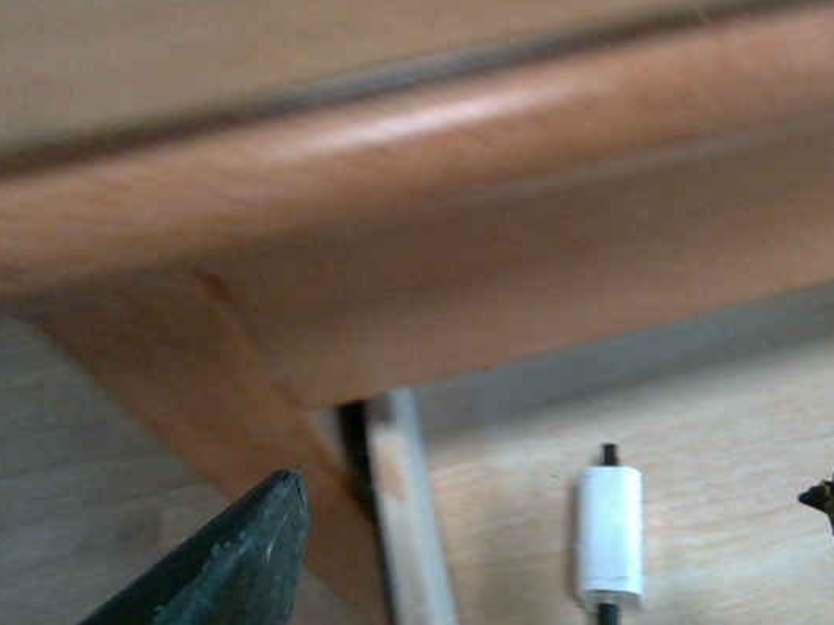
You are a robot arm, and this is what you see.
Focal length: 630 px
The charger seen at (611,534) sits 14.0 cm from the gripper's fingertips.
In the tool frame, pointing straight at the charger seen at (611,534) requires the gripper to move down.
